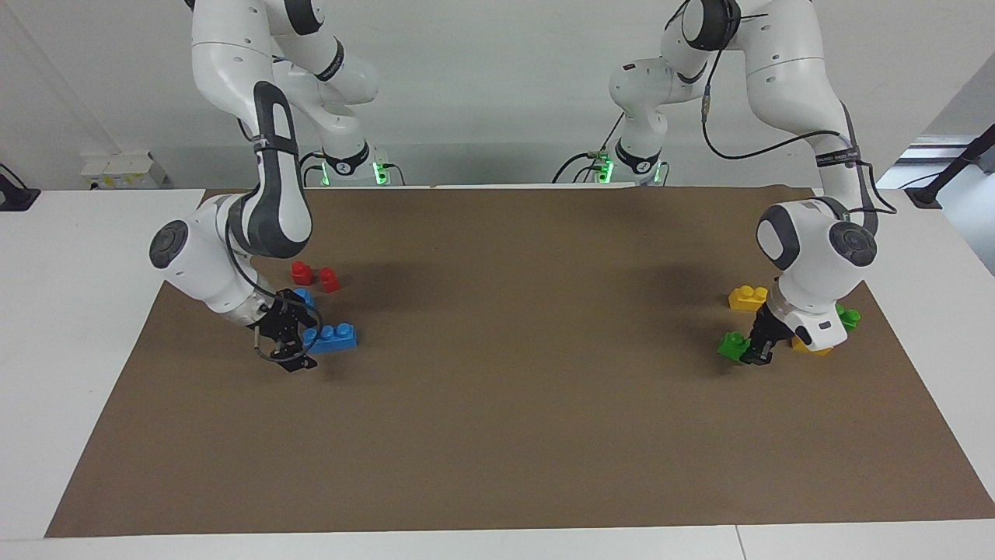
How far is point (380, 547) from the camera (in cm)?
76.6
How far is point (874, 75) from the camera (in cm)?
174.3
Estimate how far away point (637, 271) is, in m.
1.10
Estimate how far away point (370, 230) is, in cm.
115.3
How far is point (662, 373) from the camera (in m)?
0.95
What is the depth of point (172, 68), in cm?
159.2
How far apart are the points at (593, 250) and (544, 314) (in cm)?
22.1
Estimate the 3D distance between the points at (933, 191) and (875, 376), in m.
0.64
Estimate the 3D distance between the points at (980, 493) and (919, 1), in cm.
152.9
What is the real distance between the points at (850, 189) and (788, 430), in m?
0.44
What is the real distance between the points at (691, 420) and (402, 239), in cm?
73.3
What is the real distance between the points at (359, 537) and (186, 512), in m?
0.29
